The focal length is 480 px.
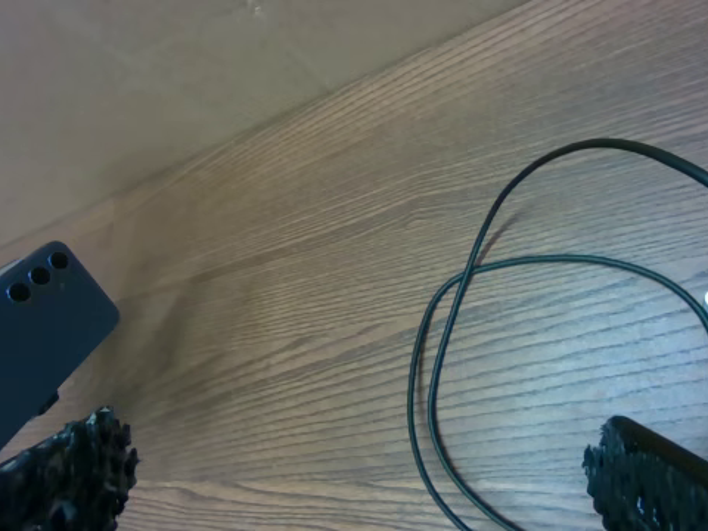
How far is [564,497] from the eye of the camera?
0.29m

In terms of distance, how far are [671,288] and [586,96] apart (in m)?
0.16

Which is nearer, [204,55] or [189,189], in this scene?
[204,55]

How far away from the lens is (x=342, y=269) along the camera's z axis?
0.43m

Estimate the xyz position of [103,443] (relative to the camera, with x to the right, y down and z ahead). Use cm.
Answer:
(-4.4, 3.1, 8.5)

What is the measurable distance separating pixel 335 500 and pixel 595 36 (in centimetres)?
41.1

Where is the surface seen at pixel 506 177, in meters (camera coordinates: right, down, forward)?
(0.119, -0.068, 0.367)

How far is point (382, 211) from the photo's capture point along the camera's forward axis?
42.3 centimetres

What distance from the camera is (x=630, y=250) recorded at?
305 mm

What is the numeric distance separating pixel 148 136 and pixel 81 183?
163mm

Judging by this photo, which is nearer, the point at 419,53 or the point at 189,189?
the point at 419,53

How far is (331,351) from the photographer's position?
16.19 inches

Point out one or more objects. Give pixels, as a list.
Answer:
- charger [595, 145]

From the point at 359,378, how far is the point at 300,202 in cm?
18.9

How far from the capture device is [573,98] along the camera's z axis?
1.167 ft

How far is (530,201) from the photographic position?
35.2cm

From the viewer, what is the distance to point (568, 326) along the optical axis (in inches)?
12.36

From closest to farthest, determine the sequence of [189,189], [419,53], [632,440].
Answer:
[632,440]
[419,53]
[189,189]
